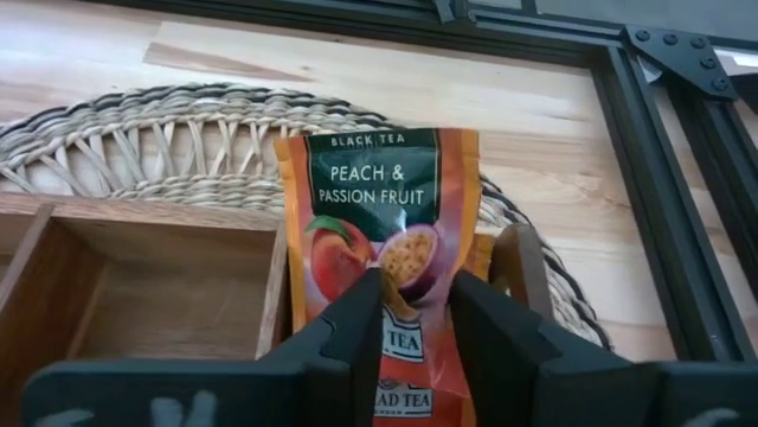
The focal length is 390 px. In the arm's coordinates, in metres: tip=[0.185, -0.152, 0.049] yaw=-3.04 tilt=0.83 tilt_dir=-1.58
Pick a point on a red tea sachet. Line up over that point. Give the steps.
Red tea sachet: at (379, 203)
Where the gripper would land: (417, 281)
Offset right in the image ≈ -0.012 m
Offset up in the image ≈ 0.019 m
Image right, in the arm's axes = (cos(yaw), sin(yaw)) = (cos(-3.04), sin(-3.04)) = (-0.995, -0.101)
Image up, in the arm's axes = (-sin(yaw), cos(yaw)) = (0.101, -0.995)
Move = offset right × image right + offset up × image up = -0.012 × (-0.995, -0.101) + 0.019 × (0.101, -0.995) = (0.014, -0.018) m
Target = tip + move = (0.185, -0.152) + (0.014, -0.018) = (0.199, -0.170) m
Length of the move = √(0.014² + (-0.018)²) = 0.023 m
Lined up to begin with (within 0.02 m)? 0.023 ≥ 0.02, so no
